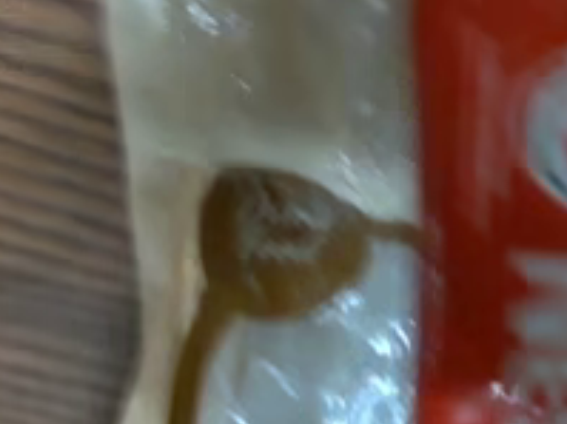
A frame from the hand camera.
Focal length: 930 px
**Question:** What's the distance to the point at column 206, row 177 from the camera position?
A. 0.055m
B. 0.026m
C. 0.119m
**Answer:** C

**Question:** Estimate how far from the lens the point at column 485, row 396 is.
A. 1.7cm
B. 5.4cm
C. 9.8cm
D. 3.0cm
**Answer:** C

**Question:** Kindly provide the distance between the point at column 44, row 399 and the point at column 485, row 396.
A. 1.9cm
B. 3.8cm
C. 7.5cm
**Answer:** C

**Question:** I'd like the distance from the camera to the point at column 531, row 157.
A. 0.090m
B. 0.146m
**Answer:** A

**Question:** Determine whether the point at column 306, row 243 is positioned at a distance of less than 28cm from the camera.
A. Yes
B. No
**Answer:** A

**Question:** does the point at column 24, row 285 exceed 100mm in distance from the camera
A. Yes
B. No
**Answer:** A

